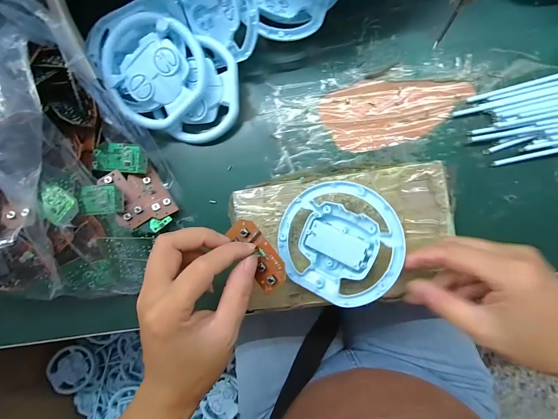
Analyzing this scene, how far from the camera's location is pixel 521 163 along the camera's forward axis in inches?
11.26

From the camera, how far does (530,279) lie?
6.86 inches

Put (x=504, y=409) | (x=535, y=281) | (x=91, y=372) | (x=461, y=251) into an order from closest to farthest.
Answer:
(x=535, y=281), (x=461, y=251), (x=91, y=372), (x=504, y=409)

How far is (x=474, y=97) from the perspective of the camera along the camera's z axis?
0.963ft

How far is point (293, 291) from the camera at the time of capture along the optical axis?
0.905 ft

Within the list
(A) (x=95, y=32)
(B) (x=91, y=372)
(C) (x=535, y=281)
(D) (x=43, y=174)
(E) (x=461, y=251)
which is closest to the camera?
(C) (x=535, y=281)

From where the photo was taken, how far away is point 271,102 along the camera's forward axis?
315mm

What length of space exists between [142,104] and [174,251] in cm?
18.4

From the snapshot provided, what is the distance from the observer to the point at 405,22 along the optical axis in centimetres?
30.5

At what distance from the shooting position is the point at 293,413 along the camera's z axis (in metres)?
0.34

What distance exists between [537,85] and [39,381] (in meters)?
0.98

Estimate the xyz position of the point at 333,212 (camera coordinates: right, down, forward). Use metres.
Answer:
(0.049, 0.003, 0.258)

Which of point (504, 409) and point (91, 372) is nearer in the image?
point (91, 372)

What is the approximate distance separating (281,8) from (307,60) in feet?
0.18

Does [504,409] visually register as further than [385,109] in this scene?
Yes

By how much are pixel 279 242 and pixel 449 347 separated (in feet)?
0.95

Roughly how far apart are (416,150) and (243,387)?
1.291ft

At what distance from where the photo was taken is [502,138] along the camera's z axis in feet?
0.94

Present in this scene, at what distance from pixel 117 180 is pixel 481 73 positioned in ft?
1.27

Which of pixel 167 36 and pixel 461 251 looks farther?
pixel 167 36

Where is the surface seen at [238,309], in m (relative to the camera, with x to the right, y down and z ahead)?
(-0.028, 0.069, 0.201)

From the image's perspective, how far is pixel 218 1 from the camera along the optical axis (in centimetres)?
27.5

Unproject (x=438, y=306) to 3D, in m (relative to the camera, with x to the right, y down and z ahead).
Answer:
(0.118, 0.072, 0.217)
